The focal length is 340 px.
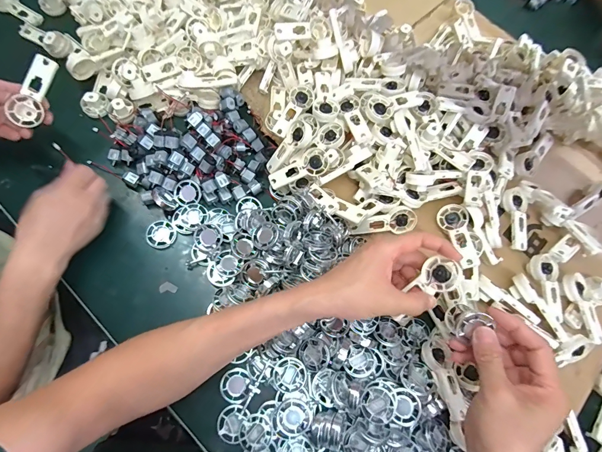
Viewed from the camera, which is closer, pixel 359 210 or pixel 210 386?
pixel 210 386

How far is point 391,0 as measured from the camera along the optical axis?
0.72 meters

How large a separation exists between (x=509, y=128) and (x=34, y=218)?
0.66m

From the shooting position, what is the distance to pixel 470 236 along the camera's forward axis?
483 millimetres

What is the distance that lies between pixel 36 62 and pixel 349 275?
0.47 metres

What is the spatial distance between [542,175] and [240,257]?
21.92 inches

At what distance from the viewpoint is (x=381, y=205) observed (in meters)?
0.49

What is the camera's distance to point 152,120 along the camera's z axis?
0.52 metres

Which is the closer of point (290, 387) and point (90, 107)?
point (290, 387)

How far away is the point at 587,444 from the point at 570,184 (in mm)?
388

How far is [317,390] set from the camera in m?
0.42

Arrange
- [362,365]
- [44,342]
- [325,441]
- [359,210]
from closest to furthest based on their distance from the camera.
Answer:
1. [325,441]
2. [362,365]
3. [359,210]
4. [44,342]

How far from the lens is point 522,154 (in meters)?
0.55

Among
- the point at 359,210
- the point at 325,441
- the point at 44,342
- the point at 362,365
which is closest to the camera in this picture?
the point at 325,441

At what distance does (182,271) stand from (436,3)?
731mm

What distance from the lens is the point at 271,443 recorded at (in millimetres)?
400

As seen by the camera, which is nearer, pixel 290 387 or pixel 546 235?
pixel 290 387

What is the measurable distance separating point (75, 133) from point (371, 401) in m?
0.59

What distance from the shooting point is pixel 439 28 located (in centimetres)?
68.1

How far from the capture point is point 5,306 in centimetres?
35.3

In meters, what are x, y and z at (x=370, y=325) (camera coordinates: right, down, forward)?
(0.089, 0.129, 0.446)

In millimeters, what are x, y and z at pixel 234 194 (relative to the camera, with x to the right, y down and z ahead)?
(-101, -46, 503)

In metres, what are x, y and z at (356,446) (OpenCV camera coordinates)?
(0.063, 0.256, 0.396)
